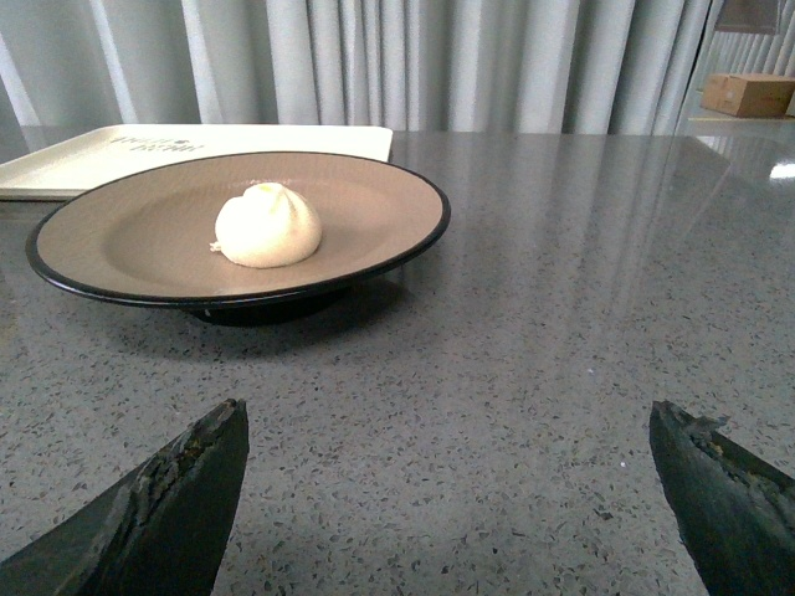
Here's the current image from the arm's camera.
Question: How far forward of the tool tip is the plate at (128, 242), along the tool axis?
Options: 13.1 centimetres | 18.7 centimetres
Answer: 18.7 centimetres

Question: left or right of the gripper, the plate at (128, 242)?
Options: left | right
Answer: left

